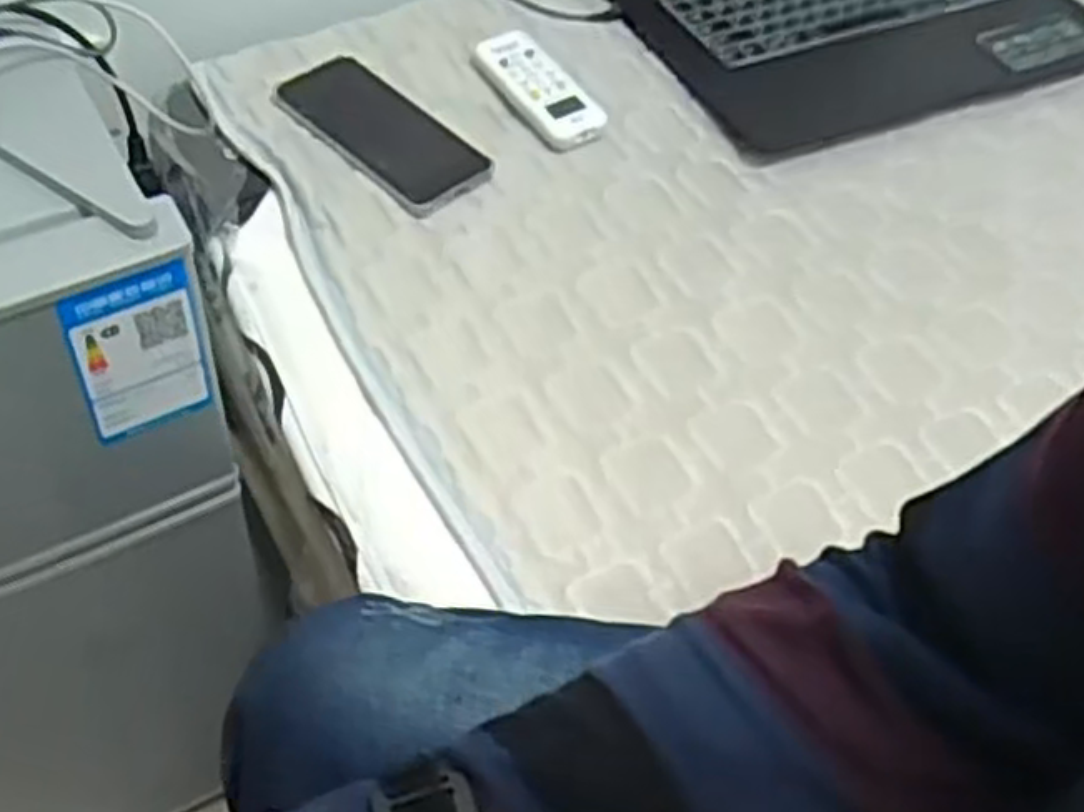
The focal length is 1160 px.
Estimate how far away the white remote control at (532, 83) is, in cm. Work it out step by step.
Opposite edges: (488, 37), (588, 142)
Actual size across the line of sight ~ 10.9 cm
Apparent size = sqrt((588 - 488)**2 + (142 - 37)**2) = 145 px
Distance = focal length * actual size / apparent size = 1160 * 10.9 / 145 = 87.2 cm
